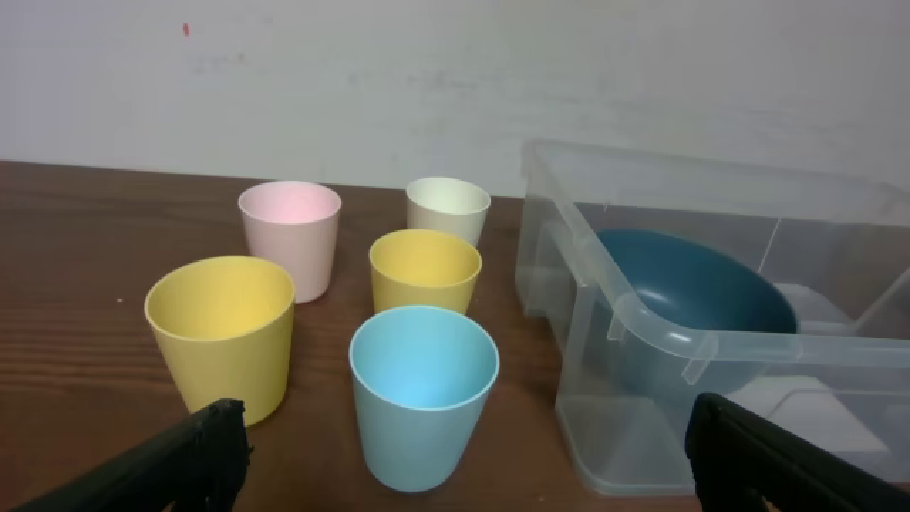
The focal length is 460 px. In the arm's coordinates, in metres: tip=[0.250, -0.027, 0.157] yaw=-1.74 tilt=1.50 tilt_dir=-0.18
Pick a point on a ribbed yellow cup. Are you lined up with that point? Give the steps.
Ribbed yellow cup: pixel (219, 305)
Going straight down, the gripper lands: below the image
Error right in the image: about -0.135 m
Error up in the image: about 0.171 m
Image right, in the arm's axes = (cos(yaw), sin(yaw)) = (cos(-1.74), sin(-1.74)) = (-0.168, -0.986)
Image up, in the arm's axes = (-sin(yaw), cos(yaw)) = (0.986, -0.168)
Move = error right * image right + error up * image up = -0.135 * (-0.168, -0.986) + 0.171 * (0.986, -0.168) = (0.191, 0.104) m
Goal = tip + move = (0.250, -0.027) + (0.191, 0.104) = (0.441, 0.077) m
Length of the move = sqrt(0.191^2 + 0.104^2) = 0.217 m
Lined up (within 0.02 m)? 0.217 >= 0.02, so no
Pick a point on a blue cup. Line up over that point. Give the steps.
Blue cup: pixel (424, 354)
Going straight down, the gripper lands: below the image
Error right in the image: about -0.002 m
Error up in the image: about 0.144 m
Image right, in the arm's axes = (cos(yaw), sin(yaw)) = (cos(-1.74), sin(-1.74)) = (-0.168, -0.986)
Image up, in the arm's axes = (-sin(yaw), cos(yaw)) = (0.986, -0.168)
Move = error right * image right + error up * image up = -0.002 * (-0.168, -0.986) + 0.144 * (0.986, -0.168) = (0.142, -0.022) m
Goal = tip + move = (0.250, -0.027) + (0.142, -0.022) = (0.392, -0.049) m
Length of the move = sqrt(0.142^2 + (-0.022)^2) = 0.144 m
Lined up before moving (within 0.02 m)? 0.144 >= 0.02, so no
